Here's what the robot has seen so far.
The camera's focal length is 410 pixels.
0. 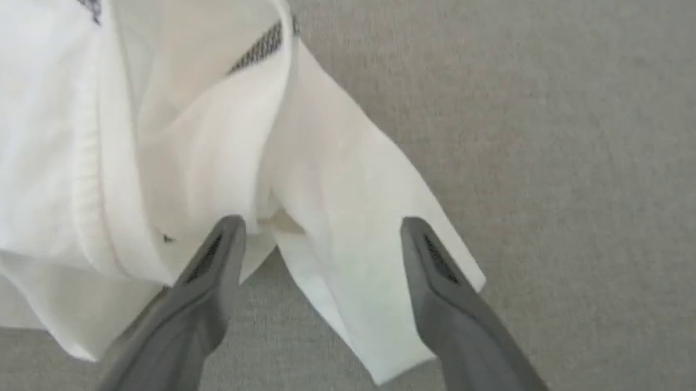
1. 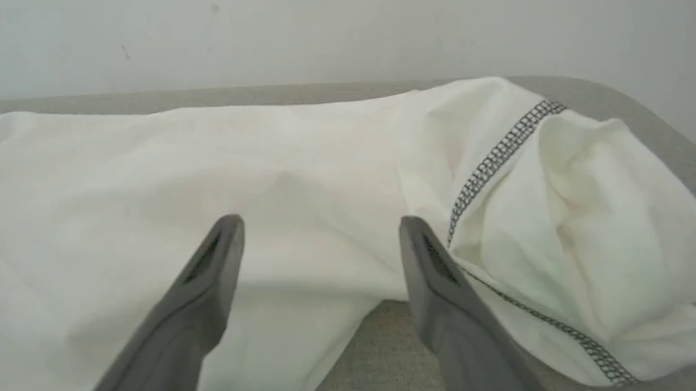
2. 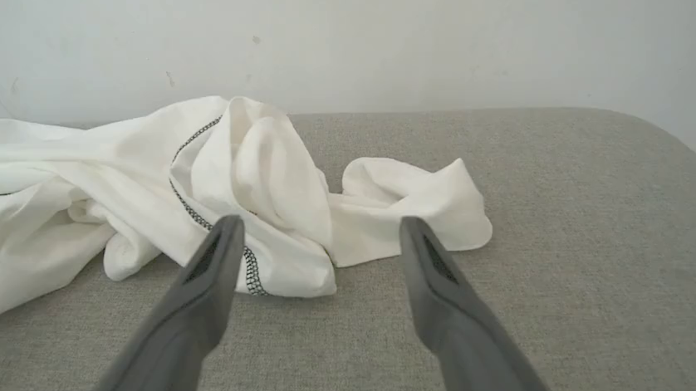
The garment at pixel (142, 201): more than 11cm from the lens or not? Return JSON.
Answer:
{"value": true}
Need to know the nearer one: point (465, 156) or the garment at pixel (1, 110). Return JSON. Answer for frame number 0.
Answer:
{"value": "garment at pixel (1, 110)"}
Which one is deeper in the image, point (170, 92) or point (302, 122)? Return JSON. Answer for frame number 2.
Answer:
{"value": "point (170, 92)"}
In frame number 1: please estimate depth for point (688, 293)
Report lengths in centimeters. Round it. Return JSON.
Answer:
{"value_cm": 14}
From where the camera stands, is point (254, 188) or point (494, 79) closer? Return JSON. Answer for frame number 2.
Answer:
{"value": "point (254, 188)"}
